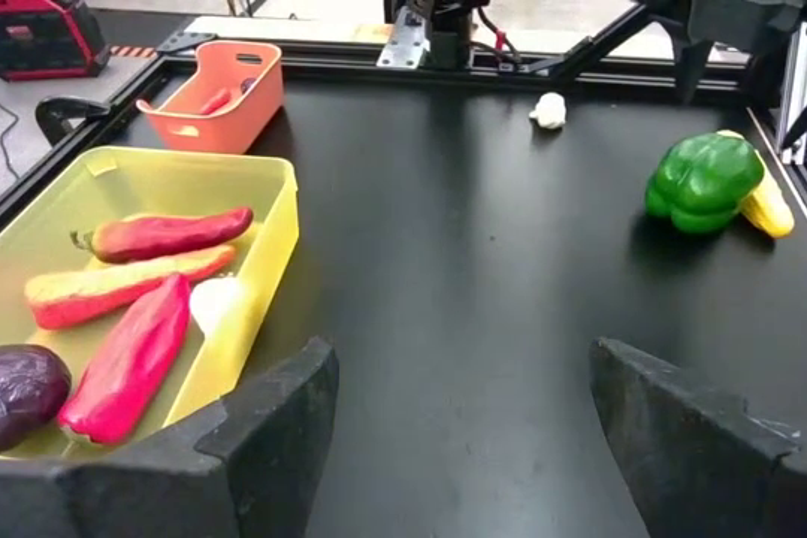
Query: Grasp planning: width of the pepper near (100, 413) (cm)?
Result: 4.5
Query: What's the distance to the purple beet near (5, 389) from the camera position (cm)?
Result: 27.4
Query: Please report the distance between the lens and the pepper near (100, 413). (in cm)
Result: 28.7
